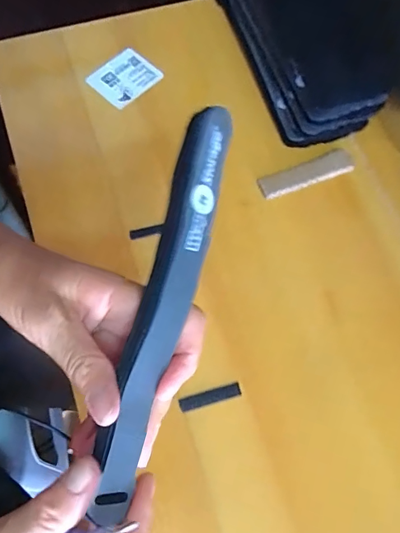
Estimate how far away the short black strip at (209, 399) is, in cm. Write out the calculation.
Edge pixels: (178, 407), (240, 388)
Real size: about 4.8 cm
Size in pixels = sqrt((240 - 178)^2 + (407 - 388)^2) = 65 px
Focal length: about 430 px
Distance from the camera = focal length * real size / size in pixels = 430 * 4.8 / 65 = 31.8 cm
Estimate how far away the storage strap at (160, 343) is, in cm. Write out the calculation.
Edge pixels: (221, 108), (99, 526)
Real size: about 21.0 cm
Size in pixels = sqrt((221 - 99)^2 + (526 - 108)^2) = 435 px
Distance from the camera = focal length * real size / size in pixels = 430 * 21.0 / 435 = 20.8 cm
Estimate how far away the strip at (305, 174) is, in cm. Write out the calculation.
Edge pixels: (260, 192), (352, 157)
Real size: about 8.6 cm
Size in pixels = sqrt((352 - 260)^2 + (192 - 157)^2) = 98 px
Distance from the camera = focal length * real size / size in pixels = 430 * 8.6 / 98 = 37.7 cm
